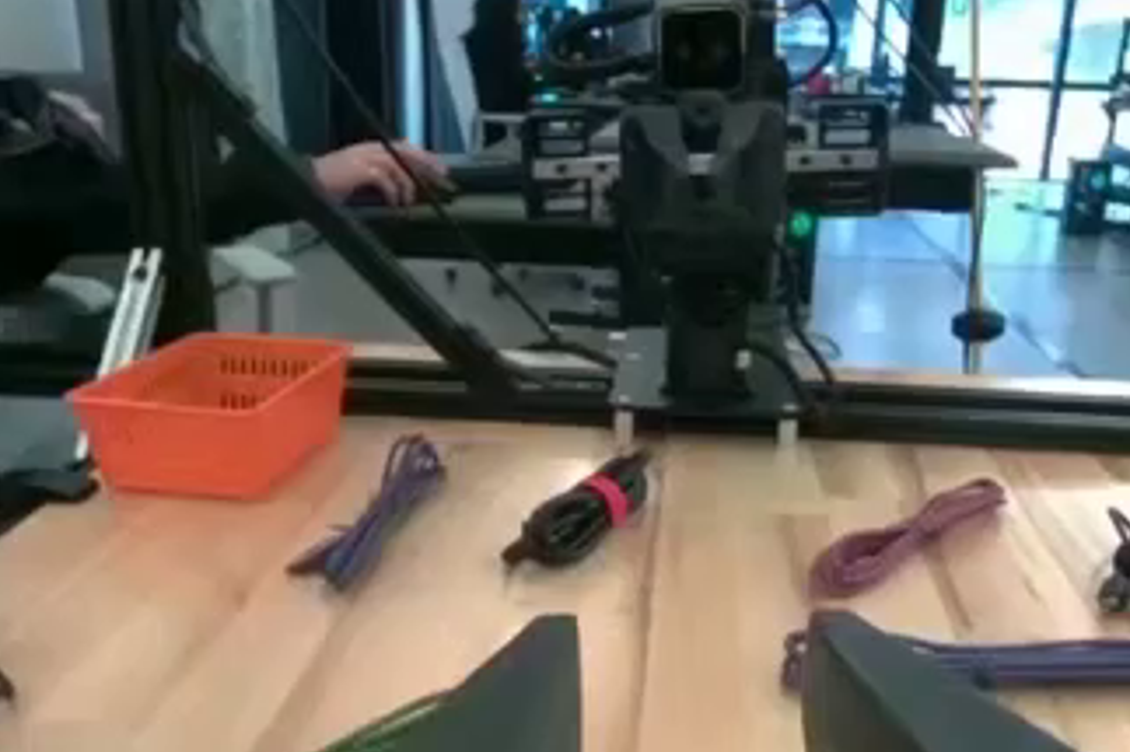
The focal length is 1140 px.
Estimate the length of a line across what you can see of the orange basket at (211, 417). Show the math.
True size ≈ 15.6 cm
Opposite edges: (78, 417), (341, 417)
Size in pixels = 341 - 78 = 263 px
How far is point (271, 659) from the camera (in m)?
0.472
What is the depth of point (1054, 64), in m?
4.971
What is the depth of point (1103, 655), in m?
0.468
